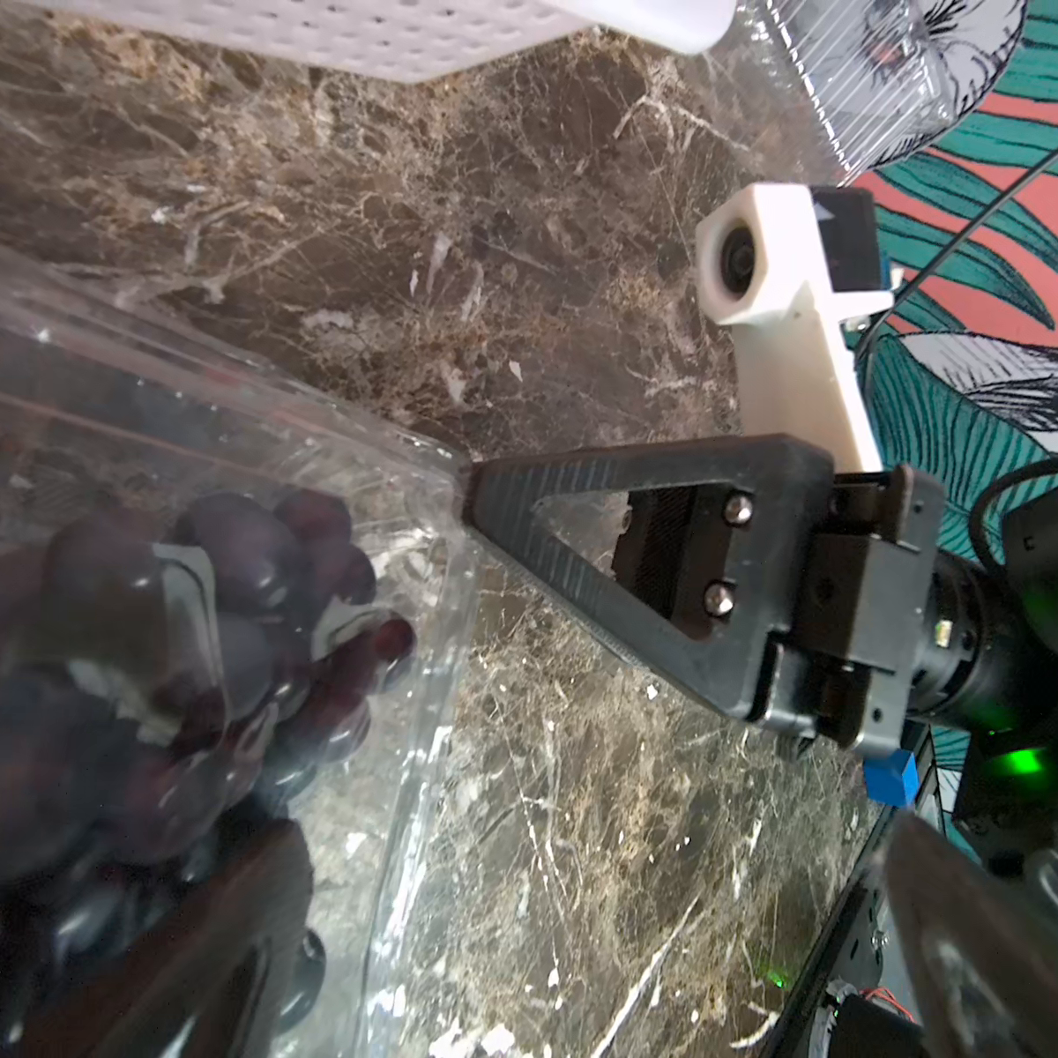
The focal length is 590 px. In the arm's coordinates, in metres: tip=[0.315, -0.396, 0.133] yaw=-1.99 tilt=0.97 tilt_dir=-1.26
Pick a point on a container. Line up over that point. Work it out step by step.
Container: at (96, 428)
Going straight down, the gripper lands at: (298, 733)
Offset right in the image ~ -0.051 m
Offset up in the image ~ 0.076 m
Image right, in the arm's axes = (cos(yaw), sin(yaw)) = (cos(-1.99), sin(-1.99)) = (-0.407, -0.913)
Image up, in the arm's axes = (-sin(yaw), cos(yaw)) = (0.913, -0.407)
Move = offset right * image right + offset up * image up = -0.051 * (-0.407, -0.913) + 0.076 * (0.913, -0.407) = (0.090, 0.016) m
New position = tip + move = (0.315, -0.396) + (0.090, 0.016) = (0.405, -0.380) m
Length of the move = sqrt(0.090**2 + 0.016**2) = 0.091 m
Lined up before the move (within 0.02 m)? 0.091 >= 0.02, so no
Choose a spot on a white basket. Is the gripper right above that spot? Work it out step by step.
White basket: at (378, 38)
Going straight down, the gripper lands at: (298, 733)
Offset right in the image ~ -0.004 m
Offset up in the image ~ 0.177 m
Image right, in the arm's axes = (cos(yaw), sin(yaw)) = (cos(-1.99), sin(-1.99)) = (-0.407, -0.913)
Image up, in the arm's axes = (-sin(yaw), cos(yaw)) = (0.913, -0.407)
Move = offset right * image right + offset up * image up = -0.004 * (-0.407, -0.913) + 0.177 * (0.913, -0.407) = (0.163, -0.068) m
New position = tip + move = (0.315, -0.396) + (0.163, -0.068) = (0.478, -0.464) m
Length of the move = sqrt(0.163**2 + (-0.068)**2) = 0.177 m
Lined up (within 0.02 m)? 0.177 >= 0.02, so no
